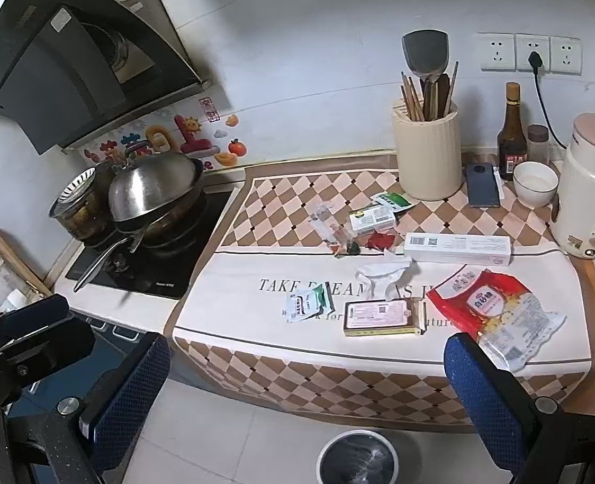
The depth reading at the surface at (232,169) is 105.5 centimeters.
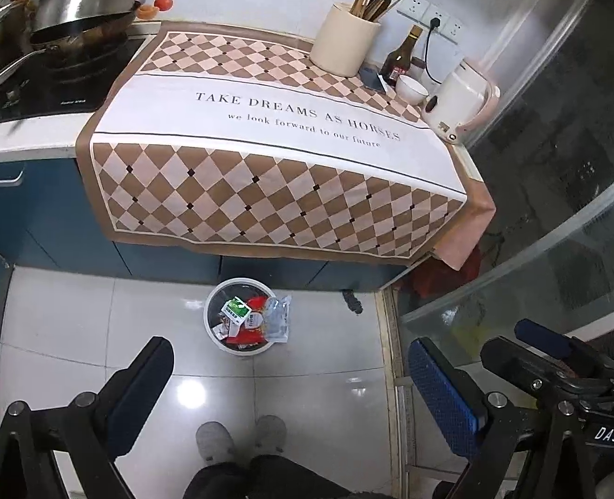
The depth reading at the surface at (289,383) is 105.9 centimeters.
